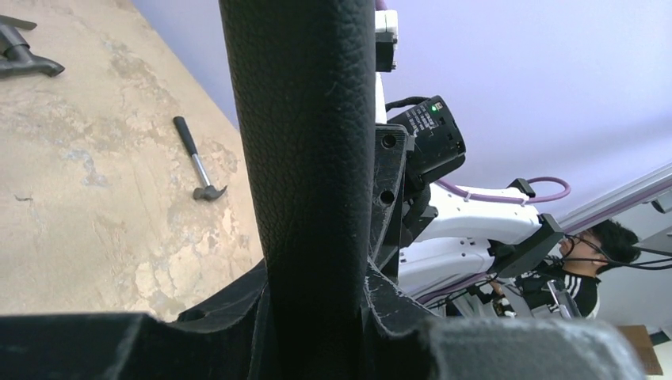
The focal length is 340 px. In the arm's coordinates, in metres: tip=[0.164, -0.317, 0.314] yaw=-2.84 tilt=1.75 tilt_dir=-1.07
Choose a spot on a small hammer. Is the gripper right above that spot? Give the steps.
Small hammer: pixel (206, 193)
Spot straight below the gripper: below the picture
Offset right in the picture ≈ 0.009 m
Offset up in the picture ≈ 0.339 m
Picture right, in the arm's axes = (cos(yaw), sin(yaw)) = (cos(-2.84), sin(-2.84)) = (-0.955, -0.297)
Picture up, in the arm's axes = (-sin(yaw), cos(yaw)) = (0.297, -0.955)
Move = offset right × picture right + offset up × picture up = 0.009 × (-0.955, -0.297) + 0.339 × (0.297, -0.955) = (0.092, -0.326) m
New position = tip + move = (0.164, -0.317) + (0.092, -0.326) = (0.256, -0.643) m
Distance to move = √(0.092² + (-0.326)²) = 0.339 m
Lined up (within 0.02 m)? 0.339 ≥ 0.02, so no
